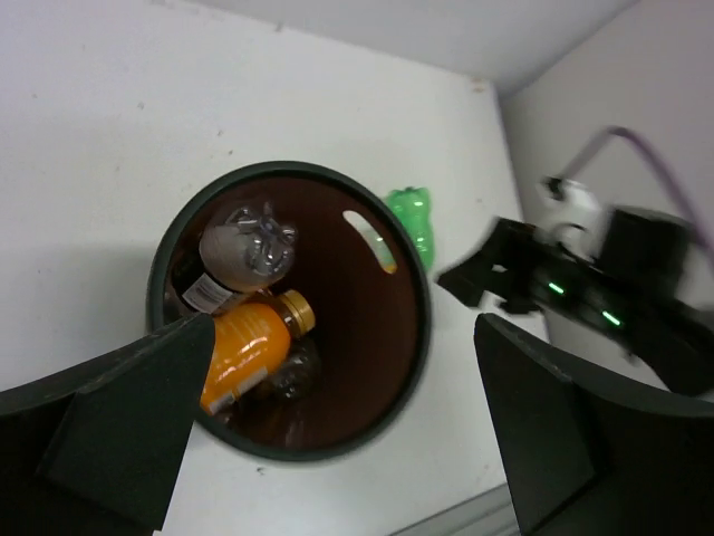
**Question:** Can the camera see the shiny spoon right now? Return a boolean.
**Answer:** False

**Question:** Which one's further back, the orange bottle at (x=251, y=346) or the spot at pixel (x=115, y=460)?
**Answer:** orange bottle at (x=251, y=346)

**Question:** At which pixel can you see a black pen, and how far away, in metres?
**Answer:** No black pen in this image.

